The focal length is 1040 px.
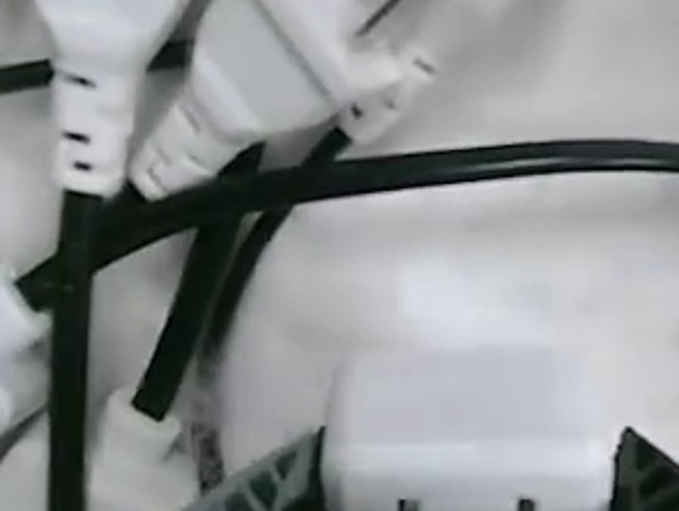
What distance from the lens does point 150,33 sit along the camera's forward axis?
0.420 ft

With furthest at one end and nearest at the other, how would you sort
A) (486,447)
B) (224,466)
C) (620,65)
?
(224,466)
(620,65)
(486,447)

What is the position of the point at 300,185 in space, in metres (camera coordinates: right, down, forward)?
(-0.005, -0.009, 0.134)

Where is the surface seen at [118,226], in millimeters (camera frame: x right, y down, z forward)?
(-29, -4, 140)

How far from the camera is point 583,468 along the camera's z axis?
108mm

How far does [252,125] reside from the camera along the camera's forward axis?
0.133 meters

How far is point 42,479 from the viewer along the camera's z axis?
15.3 centimetres

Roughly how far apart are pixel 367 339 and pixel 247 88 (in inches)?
1.60

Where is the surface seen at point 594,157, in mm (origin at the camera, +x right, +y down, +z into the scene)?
(32, -12, 131)

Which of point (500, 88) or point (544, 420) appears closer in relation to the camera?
point (544, 420)

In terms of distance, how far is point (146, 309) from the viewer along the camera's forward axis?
14.7 centimetres

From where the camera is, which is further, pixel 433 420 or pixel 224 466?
pixel 224 466

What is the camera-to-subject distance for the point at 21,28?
0.434 feet

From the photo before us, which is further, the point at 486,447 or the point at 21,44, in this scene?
the point at 21,44

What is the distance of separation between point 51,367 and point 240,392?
27 millimetres

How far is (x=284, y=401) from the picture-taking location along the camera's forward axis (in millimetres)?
154

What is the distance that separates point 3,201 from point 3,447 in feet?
0.134

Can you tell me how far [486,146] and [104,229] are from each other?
0.169 ft

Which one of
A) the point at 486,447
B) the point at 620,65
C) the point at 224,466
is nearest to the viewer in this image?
the point at 486,447

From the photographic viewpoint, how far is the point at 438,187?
0.436ft

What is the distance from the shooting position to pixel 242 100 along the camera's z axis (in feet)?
0.432

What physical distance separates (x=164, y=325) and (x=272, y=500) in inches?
1.66
